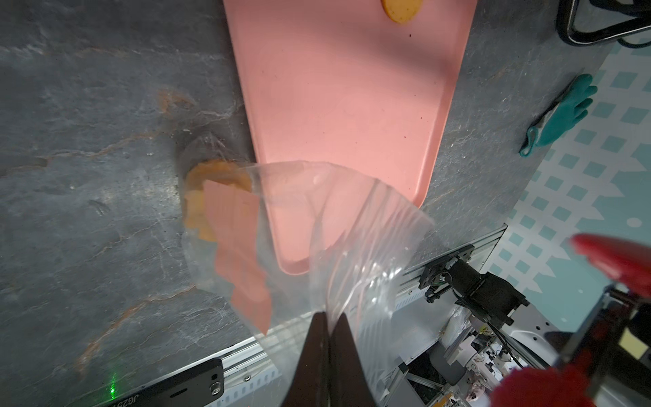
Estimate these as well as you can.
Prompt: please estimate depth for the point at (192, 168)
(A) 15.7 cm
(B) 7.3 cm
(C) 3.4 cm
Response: (A) 15.7 cm

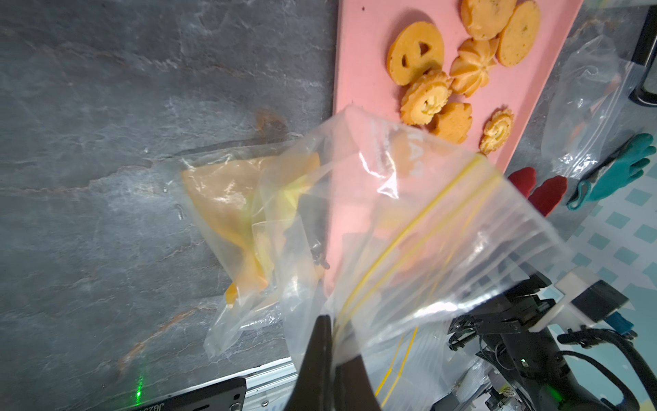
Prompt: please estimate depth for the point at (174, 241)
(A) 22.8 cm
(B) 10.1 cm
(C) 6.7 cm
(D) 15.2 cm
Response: (D) 15.2 cm

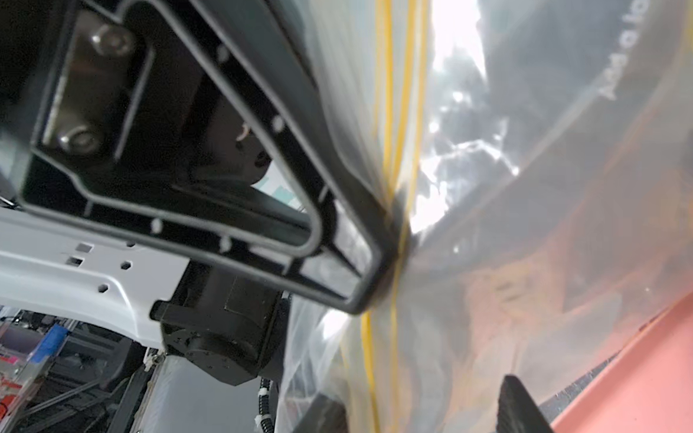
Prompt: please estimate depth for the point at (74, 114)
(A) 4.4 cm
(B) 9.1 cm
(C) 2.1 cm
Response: (B) 9.1 cm

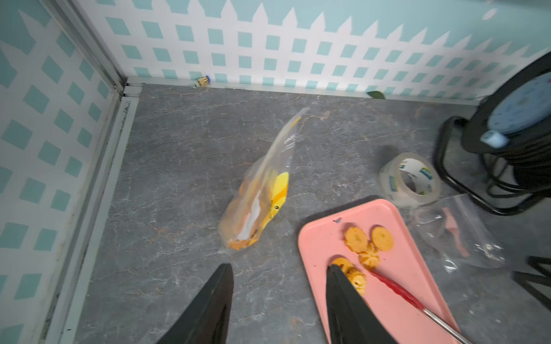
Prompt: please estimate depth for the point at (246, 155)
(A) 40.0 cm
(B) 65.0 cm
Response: (A) 40.0 cm

